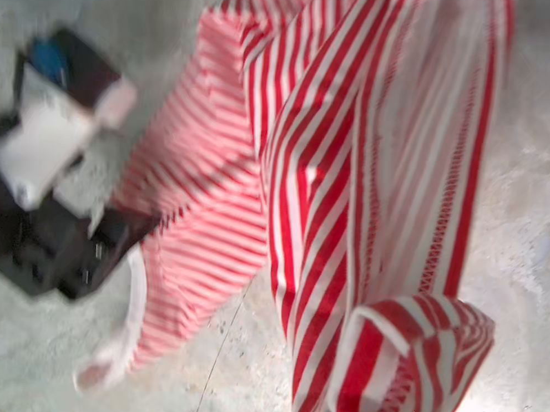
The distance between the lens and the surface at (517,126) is 8.4 in.
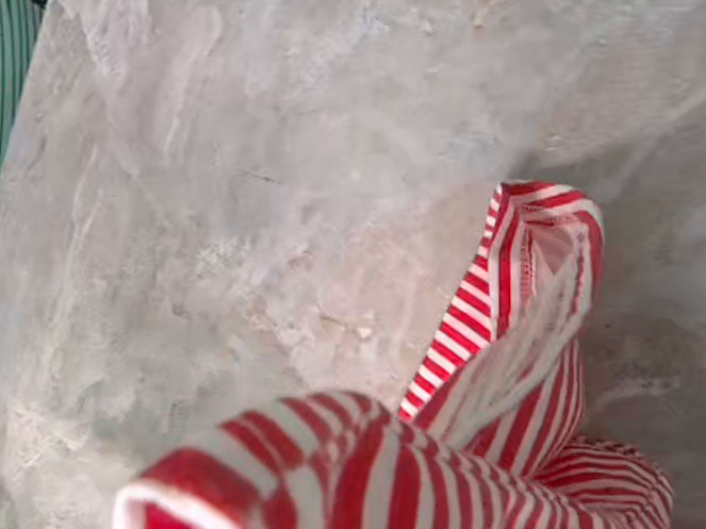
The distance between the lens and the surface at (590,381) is 14.0 in.
